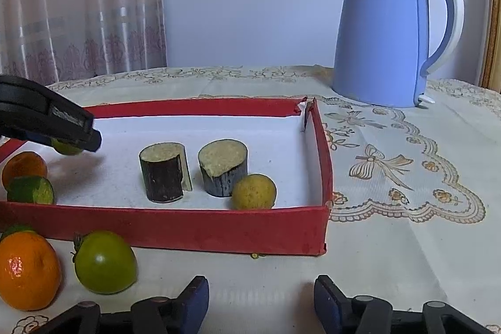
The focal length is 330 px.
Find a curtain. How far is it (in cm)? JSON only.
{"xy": [67, 0], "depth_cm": 81.2}
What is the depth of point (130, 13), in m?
1.10
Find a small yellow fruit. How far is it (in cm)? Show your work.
Location: (254, 191)
Edge pixels: (232, 191), (276, 191)
Size in the image = 276 - 232 = 44 px
True size ≈ 2.9 cm
Depth = focal length · true size / size in the image = 330 · 2.9 / 44 = 21.8 cm
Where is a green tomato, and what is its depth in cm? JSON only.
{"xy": [104, 261], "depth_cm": 15.3}
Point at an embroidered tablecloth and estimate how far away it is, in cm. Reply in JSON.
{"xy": [440, 220], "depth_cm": 22.1}
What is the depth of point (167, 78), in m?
0.57
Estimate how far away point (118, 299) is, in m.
0.16
